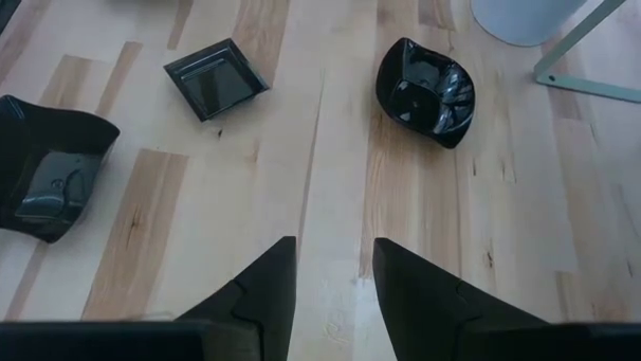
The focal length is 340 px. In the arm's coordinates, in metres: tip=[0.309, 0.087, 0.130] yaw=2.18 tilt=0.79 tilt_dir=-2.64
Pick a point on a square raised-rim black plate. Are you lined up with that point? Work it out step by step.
Square raised-rim black plate: pixel (216, 77)
Going straight down, the gripper lands at: (297, 305)
Offset right in the picture ≈ -0.072 m
Offset up in the picture ≈ 0.178 m
Picture right, in the arm's axes = (cos(yaw), sin(yaw)) = (cos(2.18), sin(2.18)) = (-0.572, 0.820)
Picture up, in the arm's axes = (-sin(yaw), cos(yaw)) = (-0.820, -0.572)
Move = offset right · picture right + offset up · picture up = -0.072 · (-0.572, 0.820) + 0.178 · (-0.820, -0.572) = (-0.105, -0.161) m
Target = tip + move = (0.309, 0.087) + (-0.105, -0.161) = (0.204, -0.074) m
Distance to move = √((-0.105)² + (-0.161)²) = 0.192 m
Lined up (within 0.02 m)? 0.192 ≥ 0.02, so no
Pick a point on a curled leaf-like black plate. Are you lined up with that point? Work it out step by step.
Curled leaf-like black plate: pixel (427, 89)
Going straight down, the gripper lands at: (297, 305)
Offset right in the picture ≈ 0.107 m
Offset up in the picture ≈ 0.175 m
Picture right, in the arm's axes = (cos(yaw), sin(yaw)) = (cos(2.18), sin(2.18)) = (-0.572, 0.820)
Picture up, in the arm's axes = (-sin(yaw), cos(yaw)) = (-0.820, -0.572)
Move = offset right · picture right + offset up · picture up = 0.107 · (-0.572, 0.820) + 0.175 · (-0.820, -0.572) = (-0.205, -0.012) m
Target = tip + move = (0.309, 0.087) + (-0.205, -0.012) = (0.104, 0.075) m
Distance to move = √((-0.205)² + (-0.012)²) = 0.205 m
Lined up (within 0.02 m)? 0.205 ≥ 0.02, so no
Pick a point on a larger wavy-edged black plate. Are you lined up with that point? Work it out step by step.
Larger wavy-edged black plate: pixel (29, 164)
Going straight down, the gripper lands at: (297, 305)
Offset right in the picture ≈ -0.190 m
Offset up in the picture ≈ 0.088 m
Picture right, in the arm's axes = (cos(yaw), sin(yaw)) = (cos(2.18), sin(2.18)) = (-0.572, 0.820)
Picture up, in the arm's axes = (-sin(yaw), cos(yaw)) = (-0.820, -0.572)
Move = offset right · picture right + offset up · picture up = -0.190 · (-0.572, 0.820) + 0.088 · (-0.820, -0.572) = (0.037, -0.206) m
Target = tip + move = (0.309, 0.087) + (0.037, -0.206) = (0.346, -0.119) m
Distance to move = √(0.037² + (-0.206)²) = 0.209 m
Lined up (within 0.02 m)? 0.209 ≥ 0.02, so no
